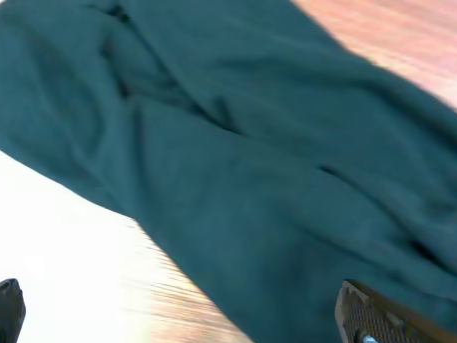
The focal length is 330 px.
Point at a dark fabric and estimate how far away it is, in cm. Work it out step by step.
Position in the image: (305, 179)
Endpoints: (184, 271), (334, 41)
Apparent size = √((334 - 184)² + (271 - 41)²) = 275 px
Real size ≈ 23.1 cm
Depth = focal length · real size / apparent size = 330 · 23.1 / 275 = 27.7 cm
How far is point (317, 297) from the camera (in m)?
0.258
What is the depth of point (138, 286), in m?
0.245
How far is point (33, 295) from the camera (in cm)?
23.5
